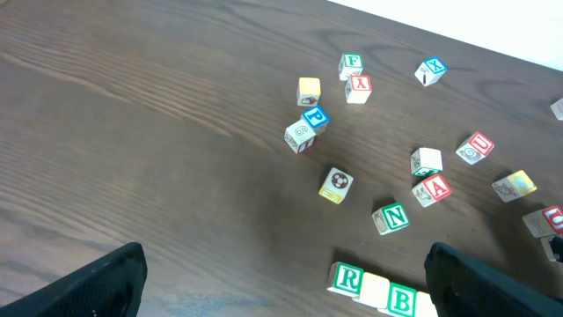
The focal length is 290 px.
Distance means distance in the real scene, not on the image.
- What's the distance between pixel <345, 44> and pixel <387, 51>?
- around 8 cm
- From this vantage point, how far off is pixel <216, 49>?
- around 47 cm
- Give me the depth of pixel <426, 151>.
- around 39 cm
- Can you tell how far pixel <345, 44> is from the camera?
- around 50 cm
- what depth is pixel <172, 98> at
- around 42 cm
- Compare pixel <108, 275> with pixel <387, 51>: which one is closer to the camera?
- pixel <108, 275>
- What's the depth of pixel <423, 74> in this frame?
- around 47 cm
